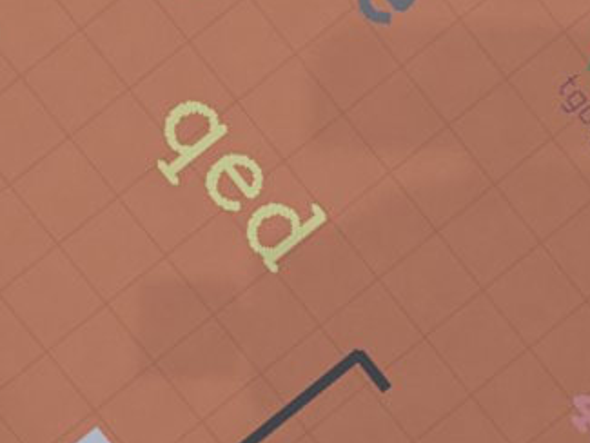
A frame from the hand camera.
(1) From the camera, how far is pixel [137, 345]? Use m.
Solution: Roughly 0.214 meters.
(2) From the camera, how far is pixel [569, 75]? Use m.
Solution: Roughly 0.231 meters.
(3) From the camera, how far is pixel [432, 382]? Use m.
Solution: Roughly 0.224 meters.
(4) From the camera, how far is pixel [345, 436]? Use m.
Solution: Roughly 0.221 meters.
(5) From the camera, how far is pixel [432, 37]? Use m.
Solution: Roughly 0.226 meters.
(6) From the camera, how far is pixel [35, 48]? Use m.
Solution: Roughly 0.212 meters.
